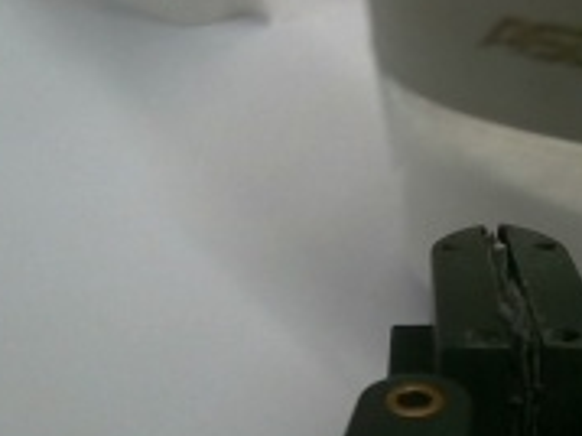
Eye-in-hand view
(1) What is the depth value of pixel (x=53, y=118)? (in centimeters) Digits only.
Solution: 23.7
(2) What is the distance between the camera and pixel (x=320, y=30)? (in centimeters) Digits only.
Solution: 24.1
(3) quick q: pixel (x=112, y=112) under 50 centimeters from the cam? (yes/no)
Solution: yes
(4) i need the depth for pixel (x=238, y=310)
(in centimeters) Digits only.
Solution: 17.8
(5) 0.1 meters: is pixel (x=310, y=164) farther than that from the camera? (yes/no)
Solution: yes
